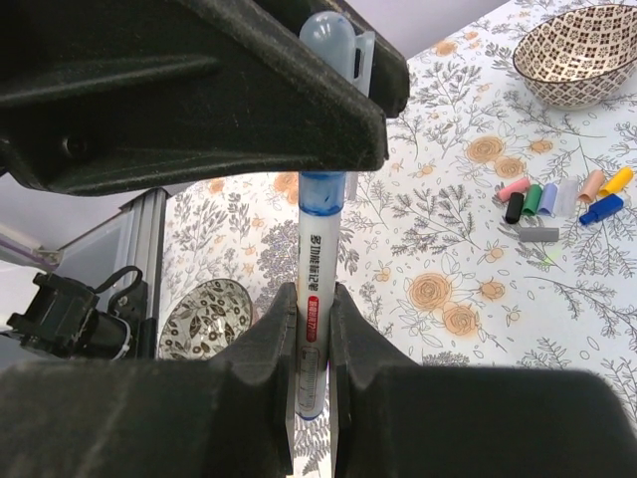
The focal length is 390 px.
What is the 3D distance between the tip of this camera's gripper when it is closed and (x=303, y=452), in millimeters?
253

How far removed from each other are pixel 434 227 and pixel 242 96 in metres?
0.357

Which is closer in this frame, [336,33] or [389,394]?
[389,394]

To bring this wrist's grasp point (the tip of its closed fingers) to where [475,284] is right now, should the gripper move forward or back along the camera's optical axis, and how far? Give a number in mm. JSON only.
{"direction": "forward", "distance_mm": 206}

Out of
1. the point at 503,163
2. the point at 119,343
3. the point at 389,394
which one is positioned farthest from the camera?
the point at 119,343

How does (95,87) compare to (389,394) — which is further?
(95,87)

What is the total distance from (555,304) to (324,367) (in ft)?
0.886

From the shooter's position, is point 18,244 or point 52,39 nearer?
point 52,39

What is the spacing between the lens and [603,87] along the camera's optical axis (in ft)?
1.175

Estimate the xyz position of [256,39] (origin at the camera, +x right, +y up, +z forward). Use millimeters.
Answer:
(-11, 36, 69)

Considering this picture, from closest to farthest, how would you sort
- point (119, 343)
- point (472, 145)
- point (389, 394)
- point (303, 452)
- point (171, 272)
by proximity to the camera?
point (389, 394) < point (303, 452) < point (472, 145) < point (119, 343) < point (171, 272)

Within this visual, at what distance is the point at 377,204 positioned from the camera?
0.461 meters

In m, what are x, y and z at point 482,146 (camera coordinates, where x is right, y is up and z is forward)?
(0.184, 0.109, 0.438)

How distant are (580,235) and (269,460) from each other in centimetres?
36.0

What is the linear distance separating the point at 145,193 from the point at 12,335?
0.378 meters

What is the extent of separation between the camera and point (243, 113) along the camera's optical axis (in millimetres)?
81

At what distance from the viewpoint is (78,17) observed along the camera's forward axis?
7.5 centimetres

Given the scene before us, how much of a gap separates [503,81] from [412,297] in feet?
1.003

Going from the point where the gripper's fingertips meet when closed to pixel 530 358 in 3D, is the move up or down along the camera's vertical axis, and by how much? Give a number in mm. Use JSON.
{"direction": "down", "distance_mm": 70}

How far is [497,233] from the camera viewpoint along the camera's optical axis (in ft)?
1.223

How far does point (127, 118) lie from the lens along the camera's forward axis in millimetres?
91

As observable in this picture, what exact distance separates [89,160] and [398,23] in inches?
23.89

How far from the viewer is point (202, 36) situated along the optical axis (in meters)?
0.072

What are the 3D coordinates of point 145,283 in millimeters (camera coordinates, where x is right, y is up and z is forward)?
(-257, -59, 578)

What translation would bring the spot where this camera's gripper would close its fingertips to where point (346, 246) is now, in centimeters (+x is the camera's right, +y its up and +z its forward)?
(3.3, 1.6, 29.7)

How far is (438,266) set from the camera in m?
0.382

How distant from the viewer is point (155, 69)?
0.252 ft
